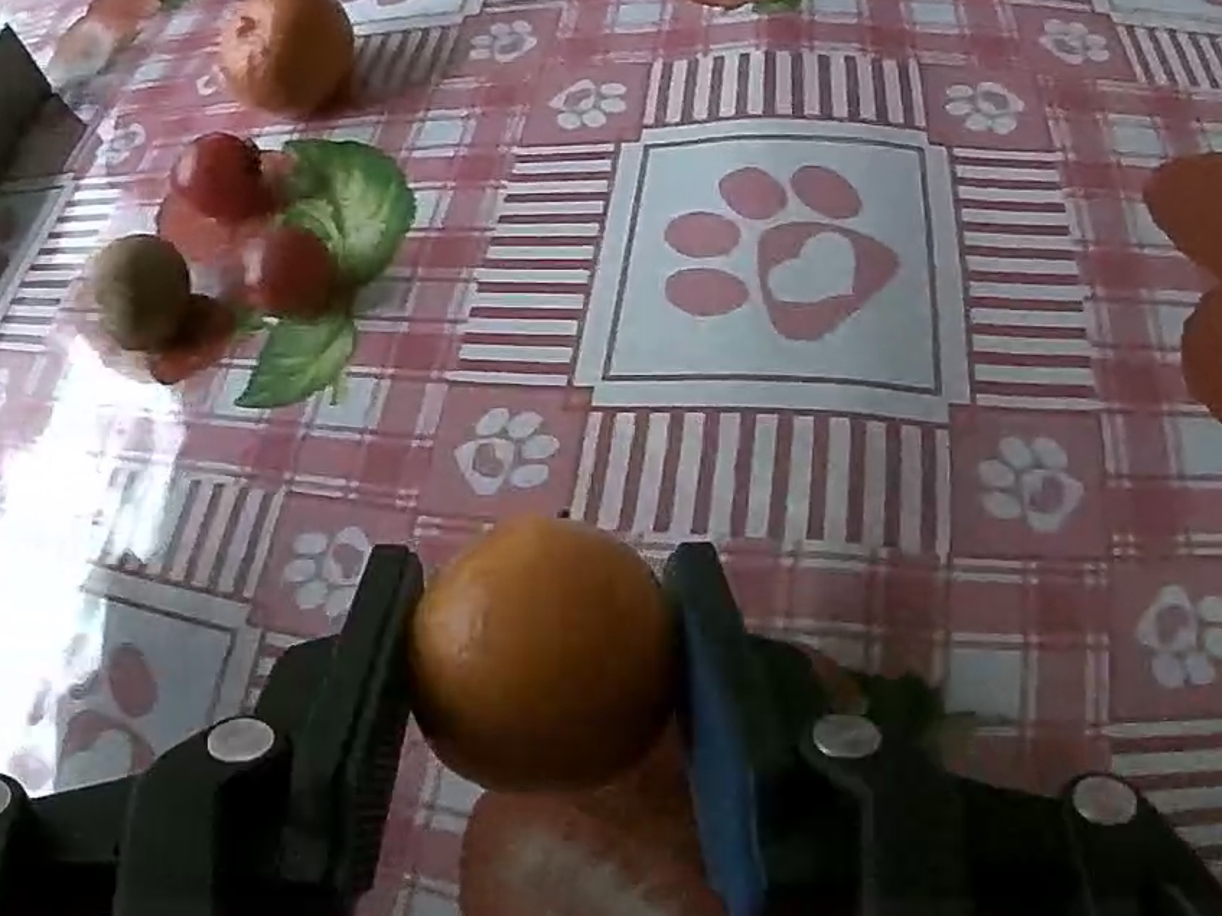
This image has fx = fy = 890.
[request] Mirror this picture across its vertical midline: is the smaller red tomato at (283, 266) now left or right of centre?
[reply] right
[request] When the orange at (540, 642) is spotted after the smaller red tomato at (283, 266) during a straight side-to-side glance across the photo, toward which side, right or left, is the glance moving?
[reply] right
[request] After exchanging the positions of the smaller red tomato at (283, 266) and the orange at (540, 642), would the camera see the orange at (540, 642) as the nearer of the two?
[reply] no
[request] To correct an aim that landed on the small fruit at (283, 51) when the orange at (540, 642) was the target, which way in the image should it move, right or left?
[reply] right
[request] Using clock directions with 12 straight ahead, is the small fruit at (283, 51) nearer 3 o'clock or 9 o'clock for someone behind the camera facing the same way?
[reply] 9 o'clock
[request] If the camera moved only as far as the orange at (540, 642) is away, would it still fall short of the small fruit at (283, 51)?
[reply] yes
